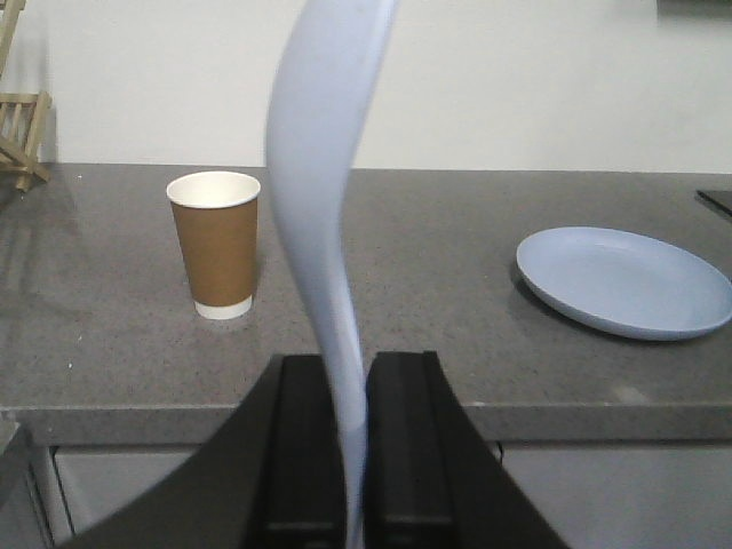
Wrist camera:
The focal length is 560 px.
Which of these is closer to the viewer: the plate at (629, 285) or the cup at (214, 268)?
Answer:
The cup.
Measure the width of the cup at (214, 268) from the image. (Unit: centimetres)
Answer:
My estimate is 7.0 cm.
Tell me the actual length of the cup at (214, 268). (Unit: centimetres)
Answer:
14.7 cm, roughly.
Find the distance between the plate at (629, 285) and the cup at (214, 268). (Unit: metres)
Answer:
Roughly 0.464 m in a straight line.
